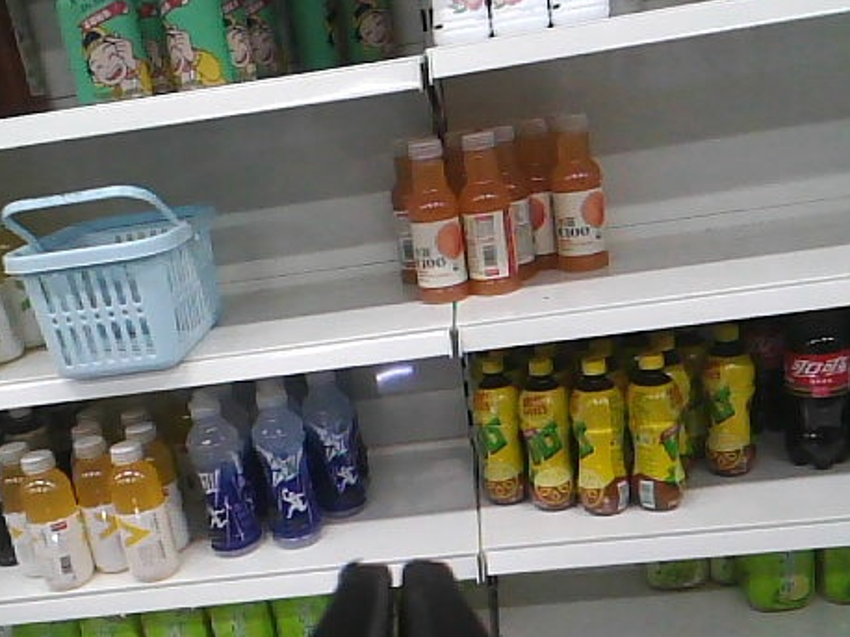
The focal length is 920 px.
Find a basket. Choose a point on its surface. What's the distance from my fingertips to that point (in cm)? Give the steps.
Where the fingertips would meet: at (392, 631), depth ~ 12.0 cm
Basket: at (123, 290), depth ~ 92.5 cm
Ahead = object depth - fingertip depth = 92.5 - 12.0 = 80.5 cm
Right of the fingertips ~ -27.0 cm
Down from the fingertips ~ -14.3 cm
Total distance = sqrt(ahead**2 + right**2 + down**2) = sqrt(80.5**2 + (-27.0)**2 + (-14.3)**2) = 86.1 cm
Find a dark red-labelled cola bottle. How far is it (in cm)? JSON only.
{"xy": [815, 335], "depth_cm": 117.5}
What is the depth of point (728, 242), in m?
1.221
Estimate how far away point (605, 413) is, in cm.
114.3
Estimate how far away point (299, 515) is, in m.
1.067
